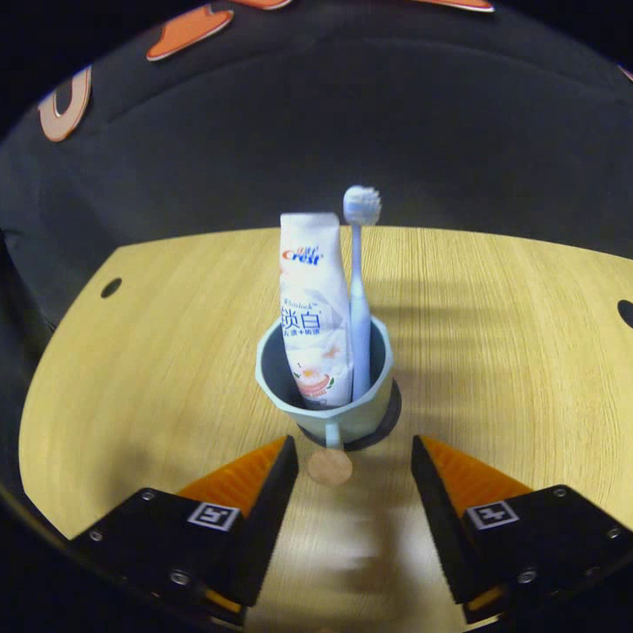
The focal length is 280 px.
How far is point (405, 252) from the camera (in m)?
0.344
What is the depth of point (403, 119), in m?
0.212
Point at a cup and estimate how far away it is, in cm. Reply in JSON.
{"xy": [365, 418], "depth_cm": 16.0}
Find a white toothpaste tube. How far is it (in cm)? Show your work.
Position in the image: (314, 284)
Opposite edges: (280, 312), (349, 309)
Size in the image = √((349 − 280)² + (312 − 309)²) = 69 px
Actual size ≈ 3.4 cm
Depth = focal length × actual size / size in the image = 280 × 3.4 / 69 = 13.8 cm
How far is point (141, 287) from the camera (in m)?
0.351
